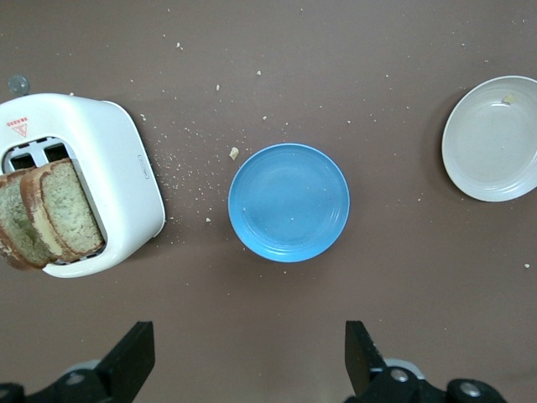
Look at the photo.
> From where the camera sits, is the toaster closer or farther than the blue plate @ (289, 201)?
closer
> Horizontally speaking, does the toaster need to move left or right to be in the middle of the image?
right
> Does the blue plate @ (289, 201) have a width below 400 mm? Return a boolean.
true
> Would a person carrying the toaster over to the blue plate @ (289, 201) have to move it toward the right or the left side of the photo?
right
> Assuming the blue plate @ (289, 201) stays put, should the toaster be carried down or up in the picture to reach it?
down
